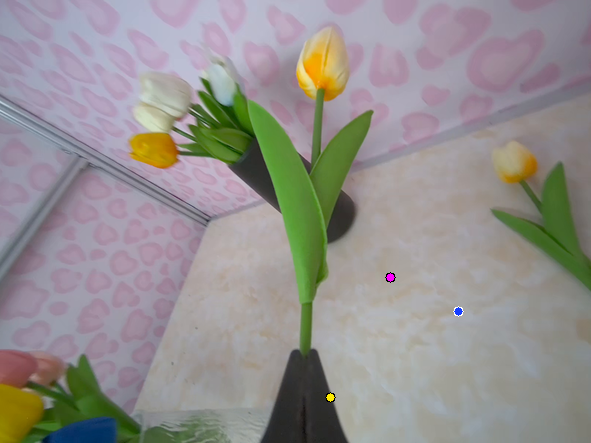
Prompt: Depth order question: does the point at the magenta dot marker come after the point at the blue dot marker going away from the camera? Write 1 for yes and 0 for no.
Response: 1

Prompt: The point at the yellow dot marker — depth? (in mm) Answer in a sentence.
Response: It's 70 mm away.

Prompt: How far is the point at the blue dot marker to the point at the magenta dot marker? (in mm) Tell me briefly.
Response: roughly 88 mm

